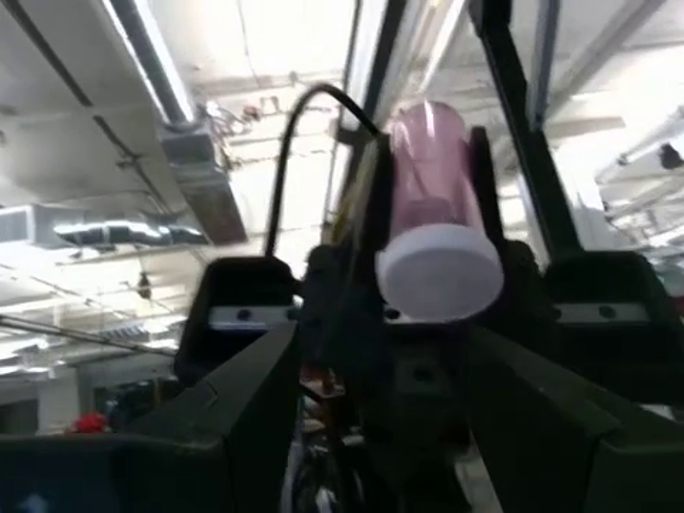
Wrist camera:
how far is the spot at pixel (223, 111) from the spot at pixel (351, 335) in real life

2877 millimetres

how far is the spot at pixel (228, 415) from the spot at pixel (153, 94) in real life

2451 millimetres

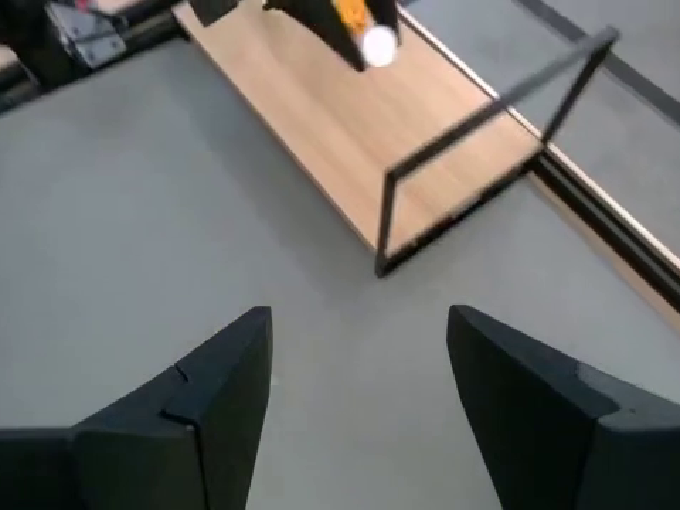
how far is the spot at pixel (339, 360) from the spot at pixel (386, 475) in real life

101 millimetres

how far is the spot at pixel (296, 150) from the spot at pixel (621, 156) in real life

1401 millimetres

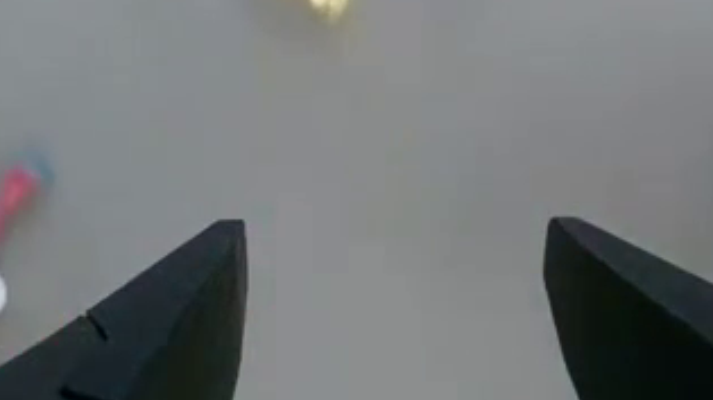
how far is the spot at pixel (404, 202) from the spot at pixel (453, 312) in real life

62 millimetres

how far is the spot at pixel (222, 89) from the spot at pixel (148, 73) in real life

46 millimetres

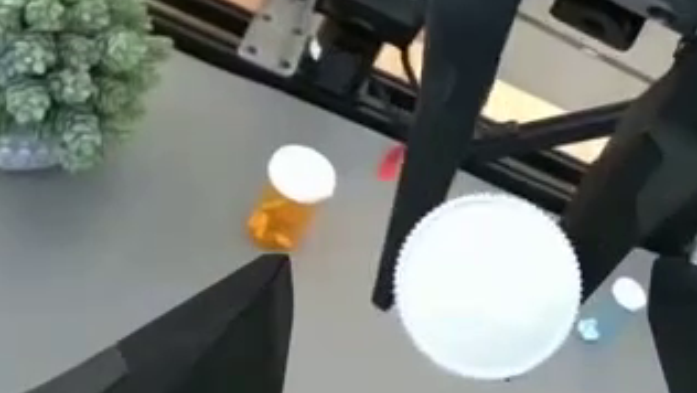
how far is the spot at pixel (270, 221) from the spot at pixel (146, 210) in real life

81 millimetres

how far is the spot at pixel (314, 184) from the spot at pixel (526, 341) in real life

382 millimetres

